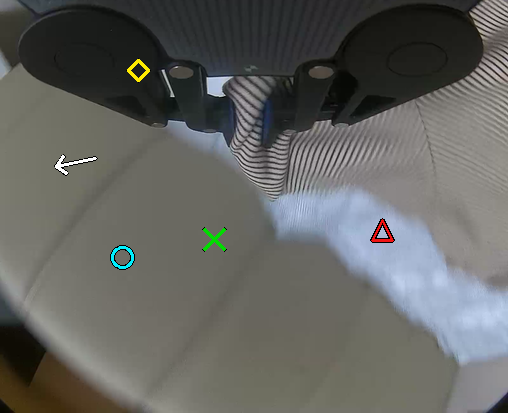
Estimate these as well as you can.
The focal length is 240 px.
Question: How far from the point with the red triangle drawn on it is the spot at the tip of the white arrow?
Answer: Close to 42.3 centimetres.

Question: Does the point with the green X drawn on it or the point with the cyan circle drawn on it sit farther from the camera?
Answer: The point with the green X drawn on it, it's more distant.

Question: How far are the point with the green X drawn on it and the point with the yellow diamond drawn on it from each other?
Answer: I get 24.8 centimetres.

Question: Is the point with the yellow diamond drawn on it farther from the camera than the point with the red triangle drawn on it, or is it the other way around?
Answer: The point with the red triangle drawn on it is further.

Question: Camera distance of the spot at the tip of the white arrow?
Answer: Estimated at 23.4 centimetres.

